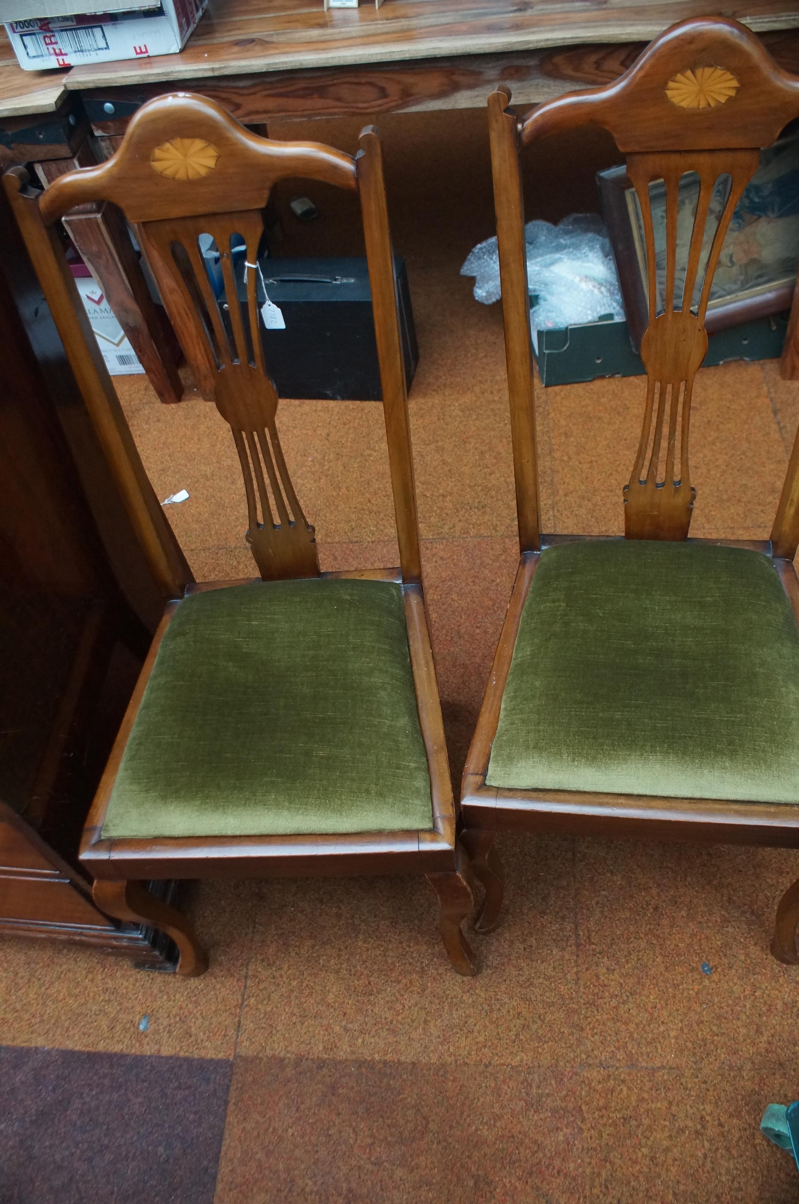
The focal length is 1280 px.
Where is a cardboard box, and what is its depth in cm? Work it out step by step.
Position in the image: (626, 361)
Edges: (537, 356), (784, 335)
Apparent size = √((784 - 537)² + (356 - 335)²) = 248 px
Physical size ≈ 52.1 cm
Distance = focal length × physical size / apparent size = 1280 × 52.1 / 248 = 268.9 cm
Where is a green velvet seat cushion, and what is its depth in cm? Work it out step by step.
Position in the image: (278, 716)
Edges: (114, 784), (410, 668)
Apparent size = √((410 - 114)² + (784 - 668)²) = 318 px
Physical size ≈ 42.7 cm
Distance = focal length × physical size / apparent size = 1280 × 42.7 / 318 = 171.9 cm
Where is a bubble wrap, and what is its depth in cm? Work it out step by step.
Position in the image: (557, 272)
Edges: (462, 267), (617, 275)
Apparent size = √((617 - 462)² + (275 - 267)²) = 155 px
Physical size ≈ 32.9 cm
Distance = focal length × physical size / apparent size = 1280 × 32.9 / 155 = 271.7 cm
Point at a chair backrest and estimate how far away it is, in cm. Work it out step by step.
Position in the image: (223, 335)
Edges: (165, 97), (407, 580)
Apparent size = √((407 - 165)² + (580 - 97)²) = 540 px
Physical size ≈ 71.6 cm
Distance = focal length × physical size / apparent size = 1280 × 71.6 / 540 = 169.7 cm
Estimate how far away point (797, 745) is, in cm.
163.3
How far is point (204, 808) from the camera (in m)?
1.659
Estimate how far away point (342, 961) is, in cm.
195.0
